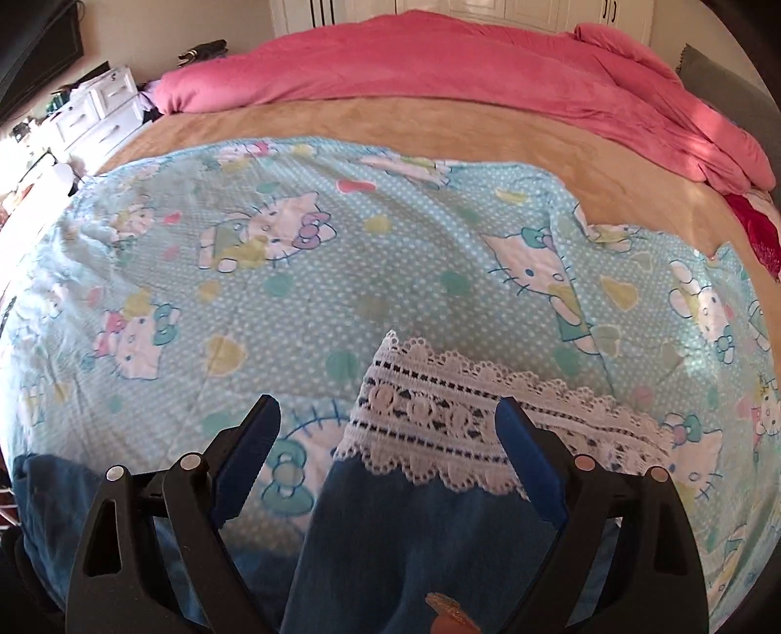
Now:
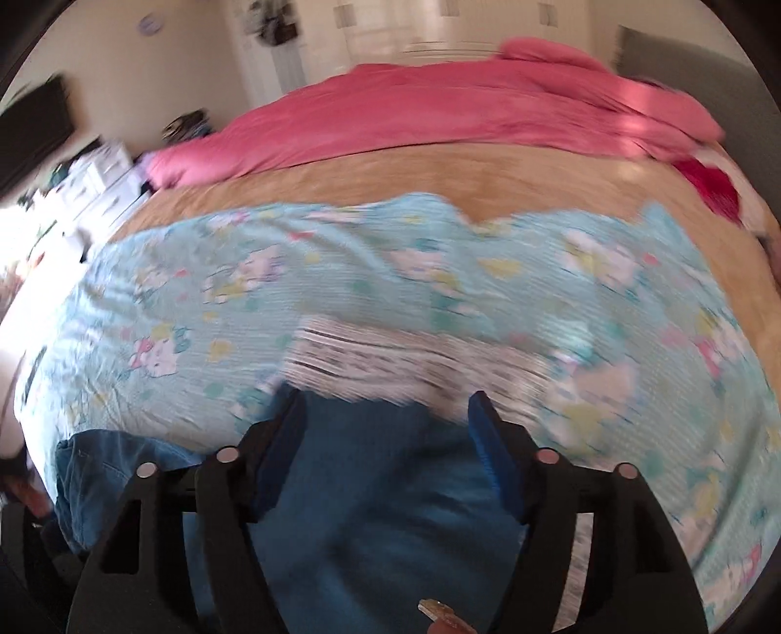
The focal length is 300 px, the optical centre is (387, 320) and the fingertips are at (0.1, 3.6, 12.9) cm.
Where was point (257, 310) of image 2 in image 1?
[288, 296]
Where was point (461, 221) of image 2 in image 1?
[578, 218]
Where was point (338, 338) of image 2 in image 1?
[442, 382]
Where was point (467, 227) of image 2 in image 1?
[584, 227]
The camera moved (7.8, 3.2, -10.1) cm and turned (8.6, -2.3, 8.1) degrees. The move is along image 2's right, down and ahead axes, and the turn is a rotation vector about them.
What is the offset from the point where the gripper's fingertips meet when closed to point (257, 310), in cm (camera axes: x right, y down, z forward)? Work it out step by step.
Match in image 1: (288, 296)
Lens distortion: too large to triangulate
Depth ≈ 29.5 cm
Right of the camera ≈ -13.7 cm
Down from the camera ≈ -1.0 cm
From the fingertips = (right, down, depth) - fingertips = (-13.7, -1.0, 29.5) - (0.1, 3.6, 12.9) = (-13.8, -4.6, 16.6) cm
Is that point where the fingertips would close? no
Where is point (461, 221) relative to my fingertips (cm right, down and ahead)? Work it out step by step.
Match in image 1: (578, 218)
Lens distortion: too large to triangulate
Depth ≈ 31.2 cm
Right of the camera ≈ 8.1 cm
Down from the camera ≈ -10.9 cm
From the fingertips = (right, down, depth) - fingertips = (8.1, -10.9, 31.2) - (0.1, 3.6, 12.9) = (8.0, -14.5, 18.3) cm
Is that point where the fingertips would close? no
